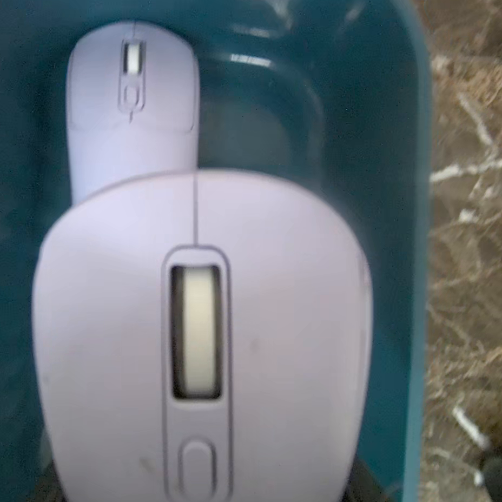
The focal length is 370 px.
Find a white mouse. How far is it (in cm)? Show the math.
Pixel: (133, 74)
Opposite edges: (67, 113), (198, 109)
Size in the image = sqrt((198 - 67)**2 + (113 - 109)**2) = 131 px
True size ~ 5.4 cm
Depth = focal length * true size / size in the image = 370 * 5.4 / 131 = 15.3 cm
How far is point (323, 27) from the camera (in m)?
0.16
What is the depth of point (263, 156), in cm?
18.7
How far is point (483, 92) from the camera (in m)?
0.21
